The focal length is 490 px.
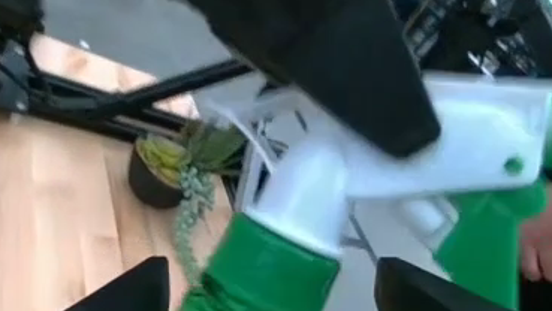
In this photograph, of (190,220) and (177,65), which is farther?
(177,65)

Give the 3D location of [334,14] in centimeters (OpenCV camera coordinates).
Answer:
(1.2, -3.0, 10.7)

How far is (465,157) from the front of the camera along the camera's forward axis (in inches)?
4.17

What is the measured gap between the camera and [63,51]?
697mm

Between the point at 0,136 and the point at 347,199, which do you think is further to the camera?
the point at 0,136

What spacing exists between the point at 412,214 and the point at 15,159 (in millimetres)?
513

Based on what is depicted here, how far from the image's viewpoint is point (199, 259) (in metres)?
0.587

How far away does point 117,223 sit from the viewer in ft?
1.783

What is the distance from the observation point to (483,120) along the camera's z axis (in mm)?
105

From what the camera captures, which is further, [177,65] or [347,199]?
[177,65]

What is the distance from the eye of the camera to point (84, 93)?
641 millimetres

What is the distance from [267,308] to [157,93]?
0.540 meters

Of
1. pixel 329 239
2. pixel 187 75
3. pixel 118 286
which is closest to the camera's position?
pixel 118 286

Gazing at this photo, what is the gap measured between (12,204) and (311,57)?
0.460 m

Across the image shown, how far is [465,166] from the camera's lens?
106mm

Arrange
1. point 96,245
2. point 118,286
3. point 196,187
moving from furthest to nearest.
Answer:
point 196,187 → point 96,245 → point 118,286

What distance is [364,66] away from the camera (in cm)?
10.7

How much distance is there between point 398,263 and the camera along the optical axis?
99mm

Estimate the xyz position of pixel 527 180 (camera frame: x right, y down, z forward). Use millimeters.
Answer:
(51, 5, 103)

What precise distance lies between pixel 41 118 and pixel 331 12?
0.561 metres

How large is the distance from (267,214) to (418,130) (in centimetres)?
3.8

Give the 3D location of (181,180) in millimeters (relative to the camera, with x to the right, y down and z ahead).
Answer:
(-112, 29, 565)

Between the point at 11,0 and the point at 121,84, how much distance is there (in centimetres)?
27.7
